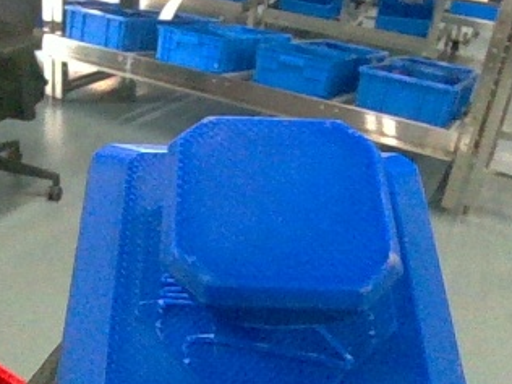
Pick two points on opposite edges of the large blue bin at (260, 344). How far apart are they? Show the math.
True size ~ 4.2 cm
Edges: (64, 338), (458, 351)
Apparent size = sqrt((458 - 64)**2 + (351 - 338)**2) = 394 px
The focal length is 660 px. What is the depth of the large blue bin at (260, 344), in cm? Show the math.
Depth = focal length * true size / apparent size = 660 * 4.2 / 394 = 7.0 cm
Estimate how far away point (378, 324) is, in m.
0.069
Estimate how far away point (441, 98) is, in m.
2.331
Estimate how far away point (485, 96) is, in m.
2.359
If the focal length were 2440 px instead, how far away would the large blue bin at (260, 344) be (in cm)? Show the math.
Depth = focal length * true size / apparent size = 2440 * 4.2 / 394 = 26.0 cm
